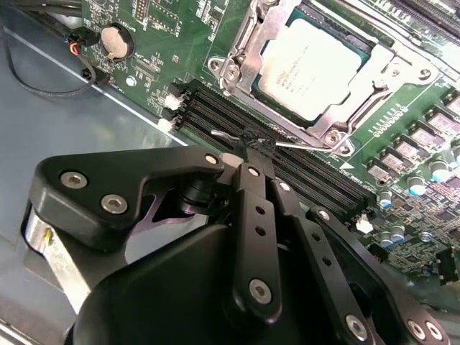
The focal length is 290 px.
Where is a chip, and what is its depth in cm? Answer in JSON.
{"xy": [300, 70], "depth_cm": 14.7}
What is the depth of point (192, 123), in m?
0.201
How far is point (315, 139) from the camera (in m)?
0.175
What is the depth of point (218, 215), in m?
0.108
